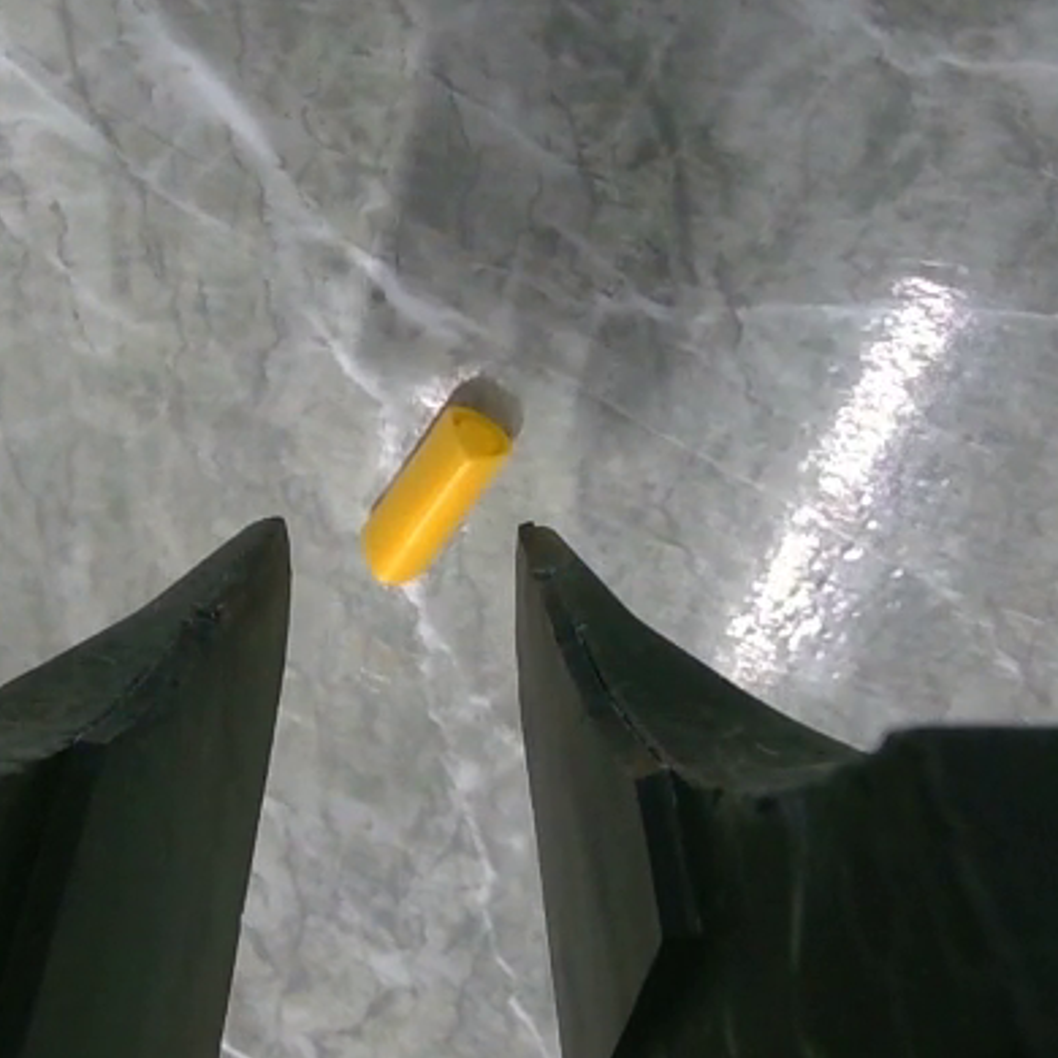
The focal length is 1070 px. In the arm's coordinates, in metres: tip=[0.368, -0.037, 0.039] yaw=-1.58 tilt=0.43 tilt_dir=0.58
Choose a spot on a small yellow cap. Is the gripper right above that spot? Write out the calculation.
Small yellow cap: pixel (440, 495)
Spot straight below the gripper: (432, 485)
Offset right in the image: about 0.001 m
Offset up in the image: about -0.001 m
Image right, in the arm's axes = (cos(yaw), sin(yaw)) = (cos(-1.58), sin(-1.58)) = (-0.009, -1.000)
Image up, in the arm's axes = (-sin(yaw), cos(yaw)) = (1.000, -0.009)
Move = offset right * image right + offset up * image up = 0.001 * (-0.009, -1.000) + (-0.001) * (1.000, -0.009) = (-0.001, -0.001) m
Goal = tip + move = (0.368, -0.037) + (-0.001, -0.001) = (0.367, -0.038) m
Distance to move = sqrt((-0.001)^2 + (-0.001)^2) = 0.001 m
Lined up (within 0.02 m)? 0.001 < 0.02, so yes
